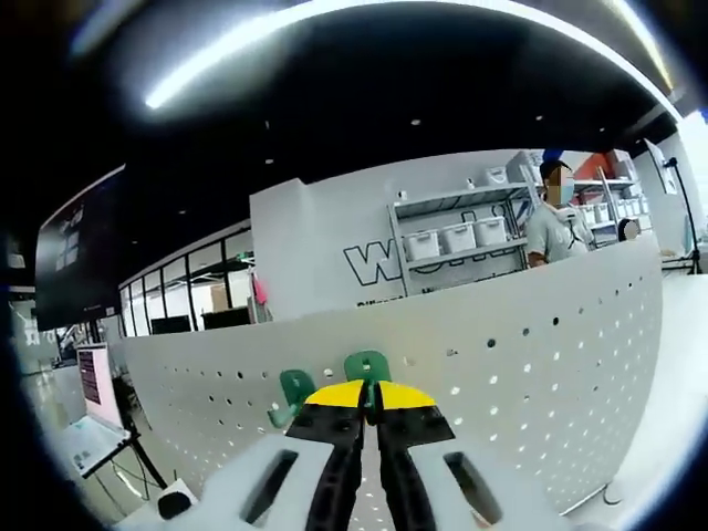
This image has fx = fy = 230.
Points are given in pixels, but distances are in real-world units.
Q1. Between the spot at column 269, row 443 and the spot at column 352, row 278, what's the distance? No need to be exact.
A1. My estimate is 258 cm.

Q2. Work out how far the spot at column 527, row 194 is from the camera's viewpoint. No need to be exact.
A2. 224 cm, roughly.

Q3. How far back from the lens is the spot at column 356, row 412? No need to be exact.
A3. About 7 cm from the camera.

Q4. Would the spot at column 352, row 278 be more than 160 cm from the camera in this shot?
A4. Yes

